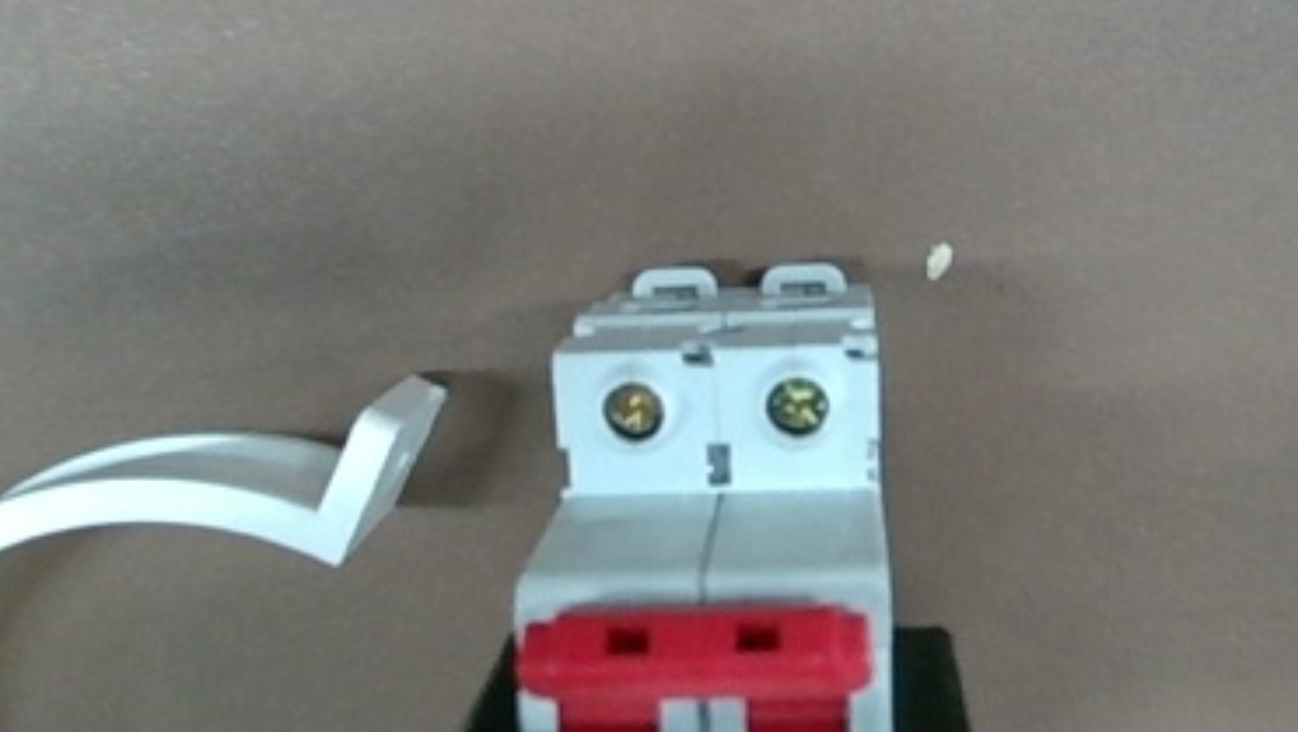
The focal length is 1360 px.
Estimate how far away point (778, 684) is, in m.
0.12
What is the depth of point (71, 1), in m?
0.19
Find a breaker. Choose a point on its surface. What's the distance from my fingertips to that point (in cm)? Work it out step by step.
Where the fingertips would meet: pixel (726, 698), depth ≈ 16.4 cm
Breaker: pixel (704, 604), depth ≈ 12.8 cm
Ahead = object depth - fingertip depth = 12.8 - 16.4 = -3.6 cm
Right of the fingertips ≈ 0.0 cm
Down from the fingertips ≈ -2.2 cm
Total distance = √(ahead² + right² + down²) = √((-3.6)² + 0.0² + (-2.2)²) = 4.2 cm
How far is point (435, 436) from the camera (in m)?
0.20
